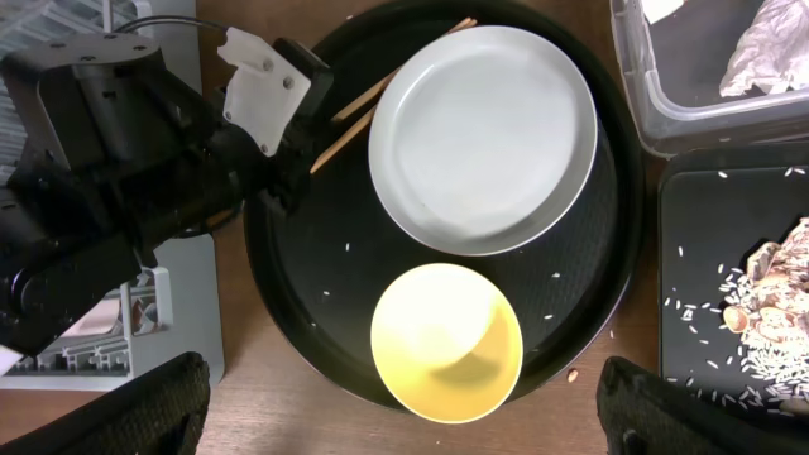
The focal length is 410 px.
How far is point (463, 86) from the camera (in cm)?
35.5
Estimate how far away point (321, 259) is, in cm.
41.0
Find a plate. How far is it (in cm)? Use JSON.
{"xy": [482, 143], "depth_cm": 34.9}
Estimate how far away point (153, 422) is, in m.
0.075
